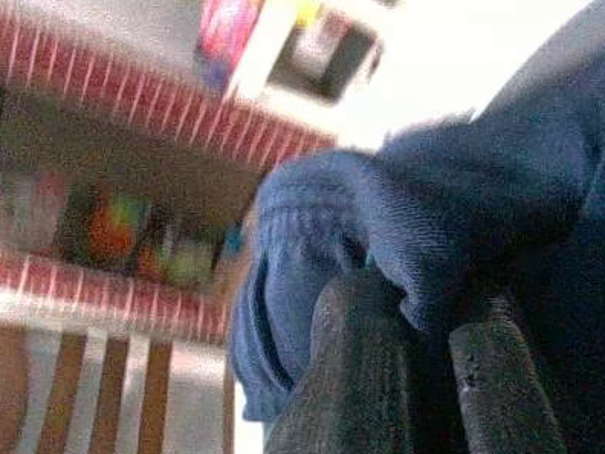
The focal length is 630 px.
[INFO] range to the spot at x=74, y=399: 1.065 metres.
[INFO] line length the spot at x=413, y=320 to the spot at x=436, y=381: 0.008 metres.
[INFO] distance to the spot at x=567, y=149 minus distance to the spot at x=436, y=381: 0.041 metres.
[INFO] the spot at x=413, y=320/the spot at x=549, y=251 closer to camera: The spot at x=413, y=320.
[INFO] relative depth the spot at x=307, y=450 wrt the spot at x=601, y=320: -0.031 metres.
